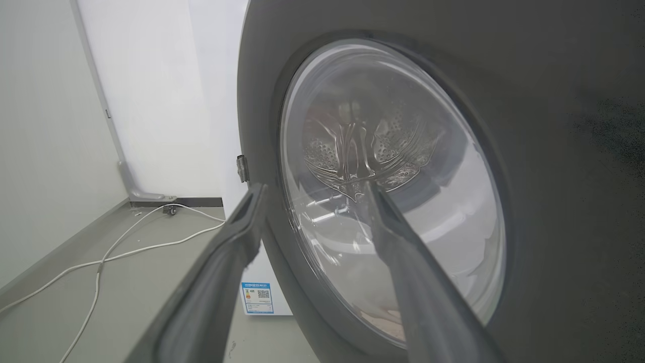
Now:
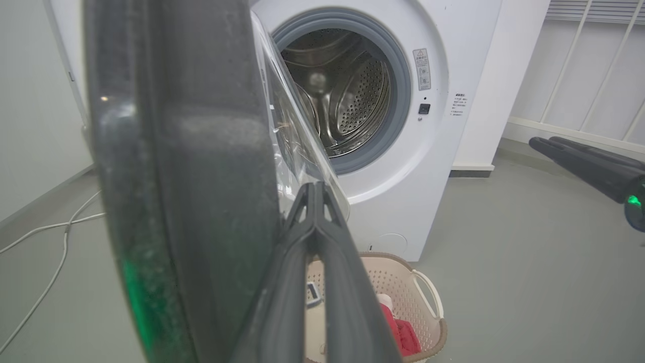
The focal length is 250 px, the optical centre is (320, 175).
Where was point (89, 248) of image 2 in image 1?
[120, 291]
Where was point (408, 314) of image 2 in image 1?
out of view
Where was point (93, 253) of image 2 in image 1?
[124, 297]
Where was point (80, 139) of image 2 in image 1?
[115, 174]
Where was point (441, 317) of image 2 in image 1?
out of view
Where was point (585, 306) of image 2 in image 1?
out of view
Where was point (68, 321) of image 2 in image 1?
out of view
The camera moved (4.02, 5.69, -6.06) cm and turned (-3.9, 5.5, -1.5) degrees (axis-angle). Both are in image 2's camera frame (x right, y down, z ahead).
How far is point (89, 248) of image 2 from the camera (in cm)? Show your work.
In image 1: (120, 291)
Lens distortion: too large to triangulate
Depth ≈ 77.5 cm
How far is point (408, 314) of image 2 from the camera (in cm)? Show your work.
In image 1: out of view, so can't triangulate
Depth ≈ 56.2 cm
